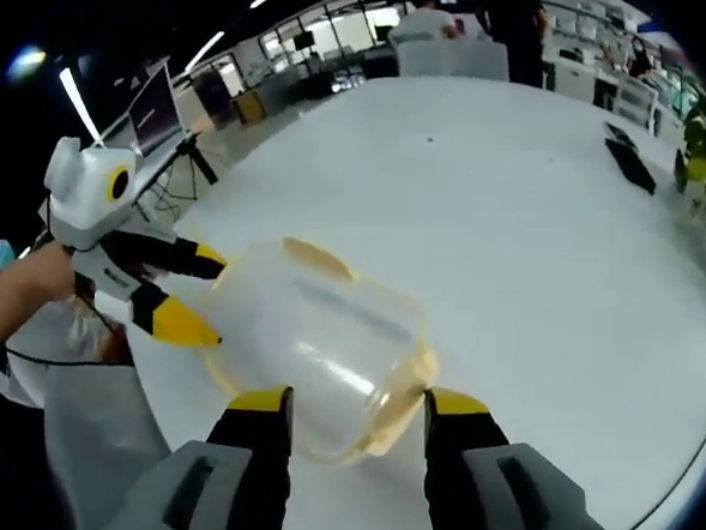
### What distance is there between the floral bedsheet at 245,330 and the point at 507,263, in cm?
This image doesn't seem to have a floral bedsheet in it.

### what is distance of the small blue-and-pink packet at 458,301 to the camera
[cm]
No small blue-and-pink packet in view, so I can't say.

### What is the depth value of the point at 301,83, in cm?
404.7 cm

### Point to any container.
320,341

